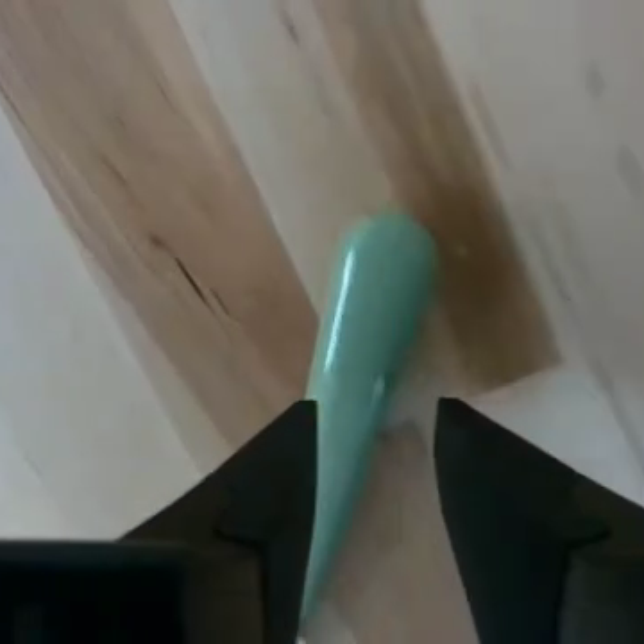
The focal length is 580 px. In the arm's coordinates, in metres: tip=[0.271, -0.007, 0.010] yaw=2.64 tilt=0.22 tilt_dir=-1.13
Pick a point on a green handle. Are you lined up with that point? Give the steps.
Green handle: pixel (362, 360)
Where the gripper would land: (389, 409)
Offset right in the picture: about -0.005 m
Offset up in the picture: about 0.011 m
Picture right, in the arm's axes = (cos(yaw), sin(yaw)) = (cos(2.64), sin(2.64)) = (-0.877, 0.481)
Picture up, in the arm's axes = (-sin(yaw), cos(yaw)) = (-0.481, -0.877)
Move = offset right * picture right + offset up * picture up = -0.005 * (-0.877, 0.481) + 0.011 * (-0.481, -0.877) = (-0.001, -0.012) m
Goal = tip + move = (0.271, -0.007) + (-0.001, -0.012) = (0.270, -0.019) m
Length of the move = sqrt((-0.001)^2 + (-0.012)^2) = 0.012 m
Lined up (within 0.02 m)? 0.012 < 0.02, so yes
